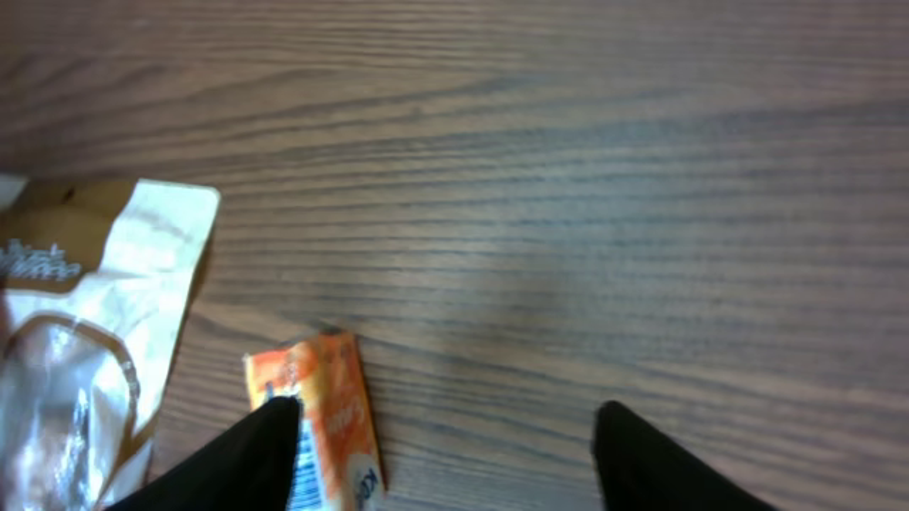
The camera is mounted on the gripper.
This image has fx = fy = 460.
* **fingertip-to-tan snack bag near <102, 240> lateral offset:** left 164 mm
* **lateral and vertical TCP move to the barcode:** left 49 mm; down 68 mm
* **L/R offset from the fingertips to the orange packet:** left 50 mm
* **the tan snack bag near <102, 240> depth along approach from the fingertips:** 124 mm
